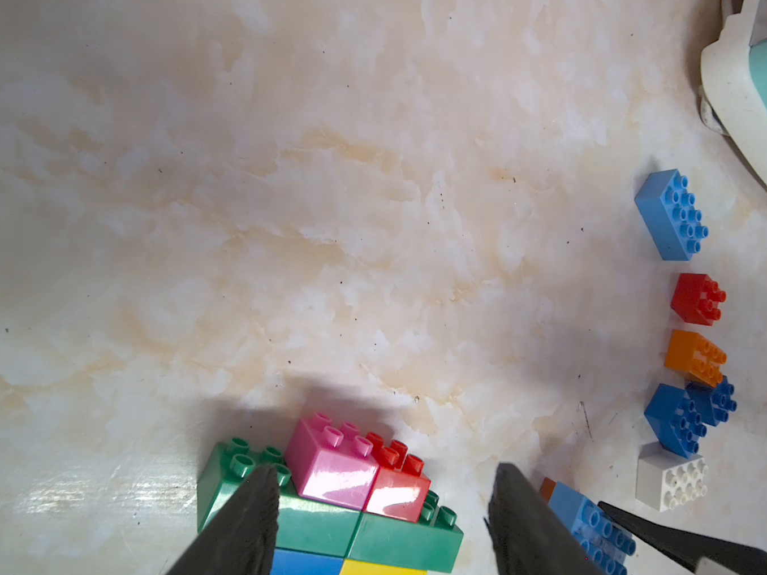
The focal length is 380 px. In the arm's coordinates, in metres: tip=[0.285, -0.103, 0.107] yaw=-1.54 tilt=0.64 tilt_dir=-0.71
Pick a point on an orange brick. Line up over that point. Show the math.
Orange brick: pixel (694, 357)
Spot straight below the gripper: (289, 386)
Error right in the picture ≈ 0.331 m
Error up in the picture ≈ -0.017 m, ignoring height (the point only appears above the landing spot because of the viewpoint)
Picture right, in the arm's axes = (cos(yaw), sin(yaw)) = (cos(-1.54), sin(-1.54)) = (0.031, -1.000)
Picture up, in the arm's axes = (-sin(yaw), cos(yaw)) = (1.000, 0.031)
Move = error right × picture right + error up × picture up = 0.331 × (0.031, -1.000) + (-0.017) × (1.000, 0.031) = (-0.007, -0.332) m
Target = tip + move = (0.285, -0.103) + (-0.007, -0.332) = (0.278, -0.435) m
Length of the move = √((-0.007)² + (-0.332)²) = 0.332 m
Lined up before moving (within 0.02 m)? 0.332 ≥ 0.02, so no
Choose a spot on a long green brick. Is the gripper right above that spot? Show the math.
Long green brick: pixel (317, 527)
Spot straight below the gripper: (289, 386)
Error right in the picture ≈ 0.004 m
Error up in the picture ≈ -0.047 m
Picture right, in the arm's axes = (cos(yaw), sin(yaw)) = (cos(-1.54), sin(-1.54)) = (0.031, -1.000)
Picture up, in the arm's axes = (-sin(yaw), cos(yaw)) = (1.000, 0.031)
Move = error right × picture right + error up × picture up = 0.004 × (0.031, -1.000) + (-0.047) × (1.000, 0.031) = (-0.047, -0.005) m
Target = tip + move = (0.285, -0.103) + (-0.047, -0.005) = (0.238, -0.108) m
Length of the move = √((-0.047)² + (-0.005)²) = 0.047 m
Lined up (within 0.02 m)? 0.047 ≥ 0.02, so no
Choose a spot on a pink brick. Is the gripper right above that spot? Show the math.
Pink brick: pixel (332, 466)
Spot straight below the gripper: (289, 386)
Error right in the picture ≈ 0.010 m
Error up in the picture ≈ -0.024 m
Picture right, in the arm's axes = (cos(yaw), sin(yaw)) = (cos(-1.54), sin(-1.54)) = (0.031, -1.000)
Picture up, in the arm's axes = (-sin(yaw), cos(yaw)) = (1.000, 0.031)
Move = error right × picture right + error up × picture up = 0.010 × (0.031, -1.000) + (-0.024) × (1.000, 0.031) = (-0.024, -0.011) m
Target = tip + move = (0.285, -0.103) + (-0.024, -0.011) = (0.261, -0.114) m
Length of the move = √((-0.024)² + (-0.011)²) = 0.026 m
Lined up (within 0.02 m)? 0.026 ≥ 0.02, so no
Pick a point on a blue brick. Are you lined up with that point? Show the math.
Blue brick: pixel (664, 197)
Spot straight below the gripper: (289, 386)
Error right in the picture ≈ 0.277 m
Error up in the picture ≈ 0.102 m
Picture right, in the arm's axes = (cos(yaw), sin(yaw)) = (cos(-1.54), sin(-1.54)) = (0.031, -1.000)
Picture up, in the arm's axes = (-sin(yaw), cos(yaw)) = (1.000, 0.031)
Move = error right × picture right + error up × picture up = 0.277 × (0.031, -1.000) + 0.102 × (1.000, 0.031) = (0.111, -0.274) m
Target = tip + move = (0.285, -0.103) + (0.111, -0.274) = (0.396, -0.377) m
Length of the move = √(0.111² + (-0.274)²) = 0.296 m
Lined up (within 0.02 m)? 0.296 ≥ 0.02, so no
